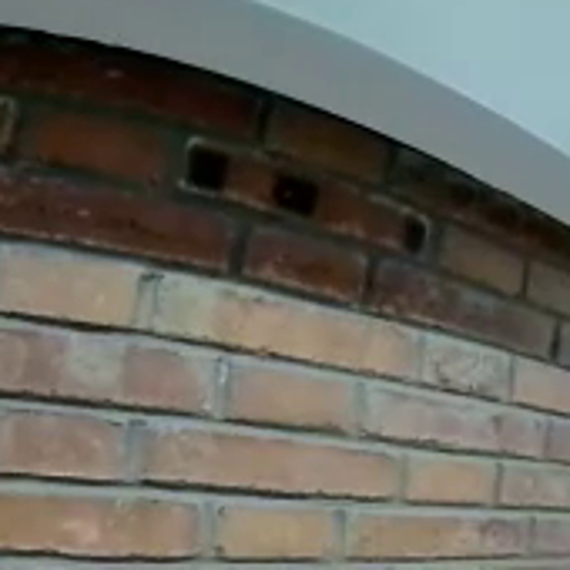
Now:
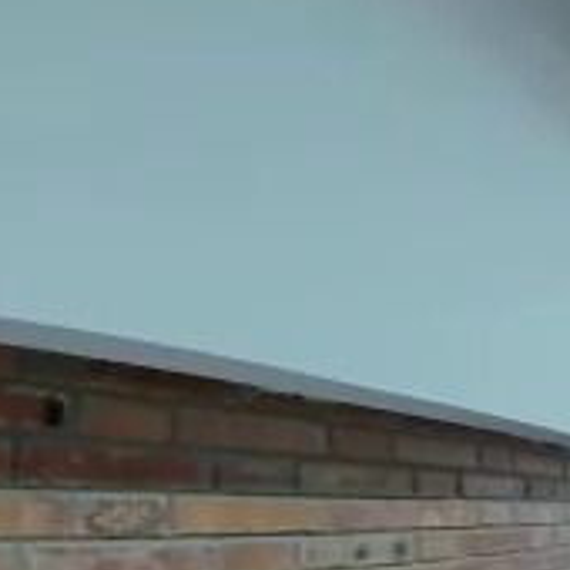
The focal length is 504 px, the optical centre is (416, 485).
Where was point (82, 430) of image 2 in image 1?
[441, 263]
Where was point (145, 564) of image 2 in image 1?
[481, 429]
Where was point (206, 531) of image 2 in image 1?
[538, 404]
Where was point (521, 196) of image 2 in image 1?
out of view
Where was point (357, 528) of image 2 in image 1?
out of view
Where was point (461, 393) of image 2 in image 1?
out of view
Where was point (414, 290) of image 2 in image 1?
out of view
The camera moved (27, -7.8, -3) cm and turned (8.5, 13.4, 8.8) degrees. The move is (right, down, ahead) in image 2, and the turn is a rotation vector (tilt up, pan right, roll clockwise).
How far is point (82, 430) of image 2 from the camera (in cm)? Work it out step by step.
Same point in image 1: (441, 263)
Lens distortion: too large to triangulate
Depth: about 52.5 cm
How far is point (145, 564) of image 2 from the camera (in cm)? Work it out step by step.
Same point in image 1: (481, 429)
Lens distortion: too large to triangulate
Depth: about 57.3 cm
